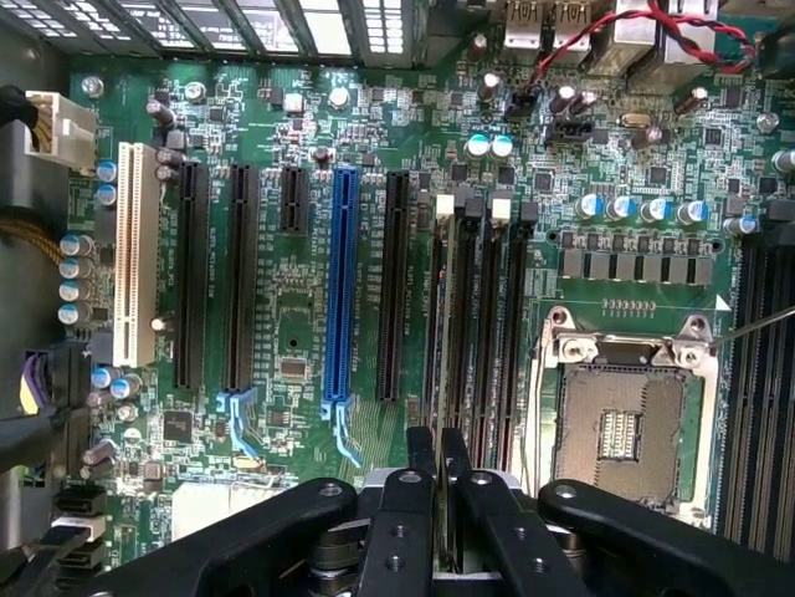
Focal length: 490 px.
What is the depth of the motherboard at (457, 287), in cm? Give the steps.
Real span ≈ 27.3 cm
Endpoints: (63, 311), (740, 270)
Span in the image = sqrt((740 - 63)^2 + (311 - 270)^2) = 678 px
Distance from the camera = focal length * real span / span in the image = 490 * 27.3 / 678 = 19.7 cm
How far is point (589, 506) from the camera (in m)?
0.098
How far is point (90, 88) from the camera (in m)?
0.195
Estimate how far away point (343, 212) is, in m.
0.191
